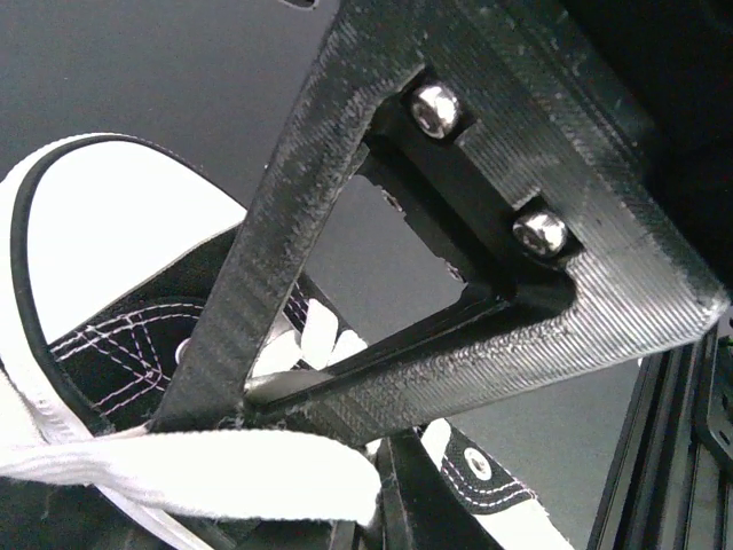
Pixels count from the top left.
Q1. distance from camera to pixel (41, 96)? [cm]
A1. 17.6

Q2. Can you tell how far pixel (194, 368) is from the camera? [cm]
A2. 6.2

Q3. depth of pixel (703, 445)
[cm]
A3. 30.1

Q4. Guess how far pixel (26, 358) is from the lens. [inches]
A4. 4.5

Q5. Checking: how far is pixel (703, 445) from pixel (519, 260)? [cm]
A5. 33.4

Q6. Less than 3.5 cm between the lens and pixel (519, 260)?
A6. no

